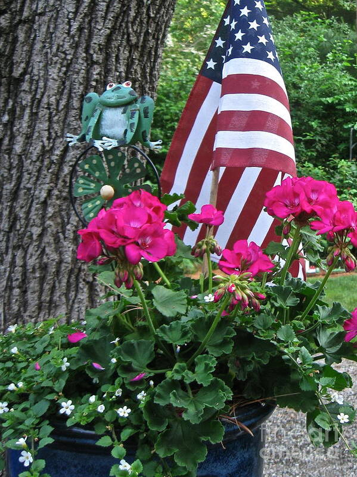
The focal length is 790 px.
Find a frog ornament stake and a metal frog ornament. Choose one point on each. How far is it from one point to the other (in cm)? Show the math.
Frog ornament stake: at (109, 139), depth: about 90.8 cm
Metal frog ornament: at (115, 119), depth: about 92.9 cm
Difference across the image: about 2.7 cm
Depth difference = 92.9 - 90.8 = 2.1 cm
Total distance = sqrt(difference across the image^2 + depth difference^2) = sqrt(2.7^2 + 2.1^2) = 3.4 cm
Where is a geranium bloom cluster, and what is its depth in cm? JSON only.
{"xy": [128, 235], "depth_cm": 73.1}
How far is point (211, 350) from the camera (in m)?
0.794
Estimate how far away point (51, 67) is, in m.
1.082
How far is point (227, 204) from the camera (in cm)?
126.8
